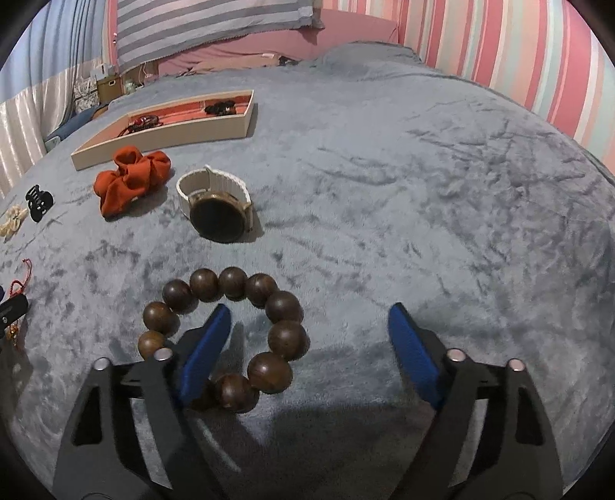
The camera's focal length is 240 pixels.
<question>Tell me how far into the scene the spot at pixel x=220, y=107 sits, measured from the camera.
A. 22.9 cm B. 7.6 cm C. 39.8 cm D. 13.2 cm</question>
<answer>C</answer>
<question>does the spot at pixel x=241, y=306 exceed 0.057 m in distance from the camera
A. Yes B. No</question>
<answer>A</answer>
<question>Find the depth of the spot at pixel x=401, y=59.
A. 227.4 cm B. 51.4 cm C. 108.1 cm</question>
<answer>C</answer>
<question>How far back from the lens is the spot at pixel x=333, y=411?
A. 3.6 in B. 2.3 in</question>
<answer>A</answer>
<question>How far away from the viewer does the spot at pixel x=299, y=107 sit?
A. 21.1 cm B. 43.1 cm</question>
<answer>B</answer>
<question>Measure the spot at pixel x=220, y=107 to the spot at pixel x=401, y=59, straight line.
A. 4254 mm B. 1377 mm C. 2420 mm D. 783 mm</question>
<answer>B</answer>
